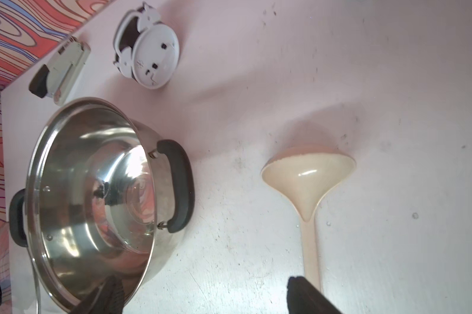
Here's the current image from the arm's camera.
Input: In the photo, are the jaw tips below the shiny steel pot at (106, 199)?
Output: Yes.
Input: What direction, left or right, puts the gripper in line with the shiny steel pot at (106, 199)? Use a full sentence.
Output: With the gripper as reference, the shiny steel pot sits to the left.
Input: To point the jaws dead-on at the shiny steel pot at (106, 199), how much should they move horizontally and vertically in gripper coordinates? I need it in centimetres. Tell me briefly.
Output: Move 20.7 cm left and 13.2 cm down.
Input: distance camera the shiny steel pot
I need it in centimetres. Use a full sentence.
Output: The camera sees the shiny steel pot at a depth of 40.1 cm.
